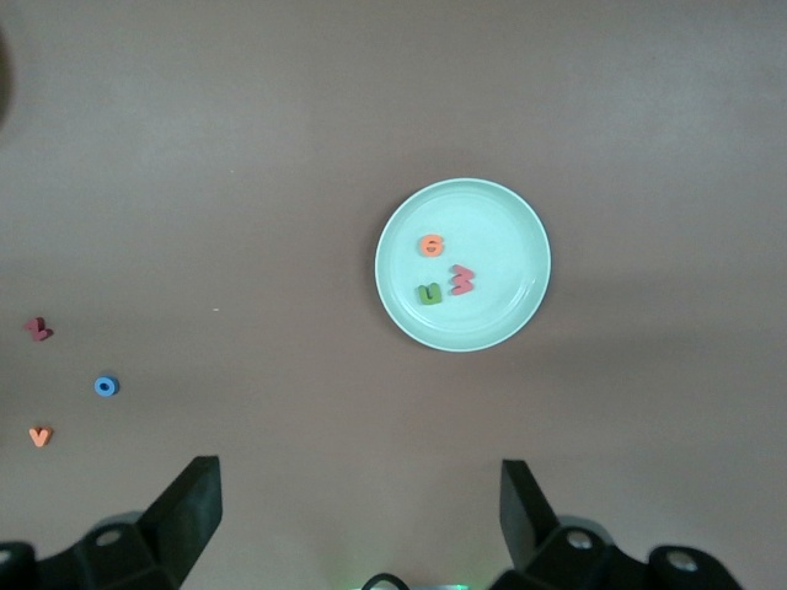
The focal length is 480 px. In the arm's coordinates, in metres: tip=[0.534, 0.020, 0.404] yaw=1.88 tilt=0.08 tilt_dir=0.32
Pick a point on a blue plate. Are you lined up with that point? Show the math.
Blue plate: pixel (474, 224)
Going straight down, the gripper lands at: (383, 282)
Error right in the picture: about 0.104 m
Error up in the picture: about 0.063 m
Picture right, in the arm's axes = (cos(yaw), sin(yaw)) = (cos(1.88), sin(1.88)) = (-0.304, 0.953)
Picture up, in the arm's axes = (-sin(yaw), cos(yaw)) = (-0.953, -0.304)
Move = error right * picture right + error up * picture up = 0.104 * (-0.304, 0.953) + 0.063 * (-0.953, -0.304) = (-0.092, 0.080) m
Target = tip + move = (0.534, 0.020) + (-0.092, 0.080) = (0.442, 0.100) m
Length of the move = sqrt((-0.092)^2 + 0.080^2) = 0.122 m
Lined up (within 0.02 m)? 0.122 >= 0.02, so no
